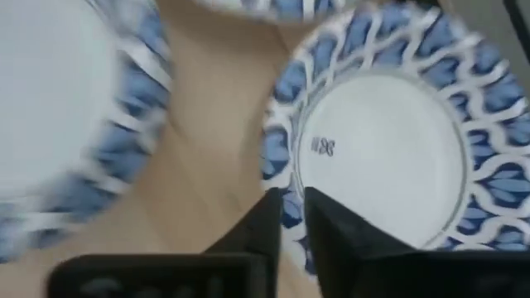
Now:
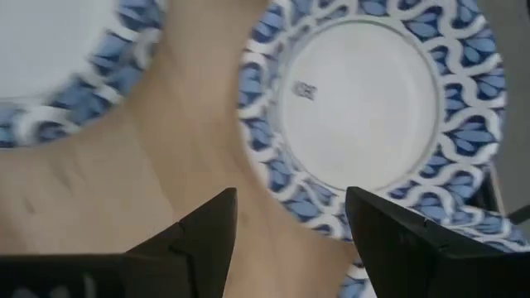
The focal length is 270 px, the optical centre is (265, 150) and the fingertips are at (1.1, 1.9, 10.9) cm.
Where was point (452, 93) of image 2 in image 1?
[478, 139]
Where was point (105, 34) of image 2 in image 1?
[106, 125]
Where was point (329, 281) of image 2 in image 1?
out of view
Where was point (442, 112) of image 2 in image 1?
[470, 161]
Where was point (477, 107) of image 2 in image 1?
[509, 154]
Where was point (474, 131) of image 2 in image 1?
[511, 179]
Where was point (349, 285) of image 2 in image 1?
out of view
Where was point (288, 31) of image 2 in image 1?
[308, 88]
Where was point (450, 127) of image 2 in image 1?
[481, 176]
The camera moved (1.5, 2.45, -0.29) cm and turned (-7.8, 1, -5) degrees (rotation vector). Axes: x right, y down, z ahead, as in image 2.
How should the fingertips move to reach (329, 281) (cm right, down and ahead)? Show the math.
In image 1: out of view, so can't triangulate
Estimated depth ≈ 22.1 cm
Right of the camera = (x − centre x) × depth / focal length = (329 − 265) × 22.1 / 270 = 5.2 cm
Down from the camera = (y − centre y) × depth / focal length = (281 − 150) × 22.1 / 270 = 10.7 cm
Offset = (right, down, depth) − fingertips = (5.2, 10.7, 22.1) − (1.1, 1.9, 10.9) = (4.1, 8.8, 11.2) cm
Between the fingers? no
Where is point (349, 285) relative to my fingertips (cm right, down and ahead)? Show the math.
In image 1: out of view, so can't triangulate
Estimated depth ≈ 19.9 cm
Right of the camera = (x − centre x) × depth / focal length = (349 − 265) × 19.9 / 270 = 6.2 cm
Down from the camera = (y − centre y) × depth / focal length = (285 − 150) × 19.9 / 270 = 9.9 cm
Offset = (right, down, depth) − fingertips = (6.2, 9.9, 19.9) − (1.1, 1.9, 10.9) = (5.1, 8.0, 9.0) cm
Between the fingers? no
